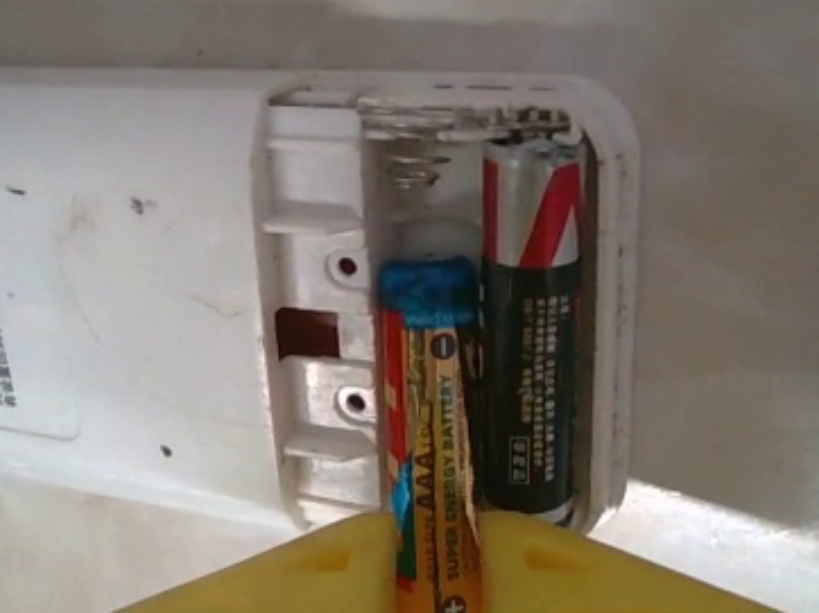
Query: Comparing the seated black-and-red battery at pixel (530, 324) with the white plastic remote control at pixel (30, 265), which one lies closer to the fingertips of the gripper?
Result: the seated black-and-red battery
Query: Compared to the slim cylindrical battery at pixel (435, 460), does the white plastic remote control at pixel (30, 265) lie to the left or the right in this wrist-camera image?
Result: left
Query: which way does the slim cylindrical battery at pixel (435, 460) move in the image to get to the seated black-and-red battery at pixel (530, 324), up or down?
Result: up
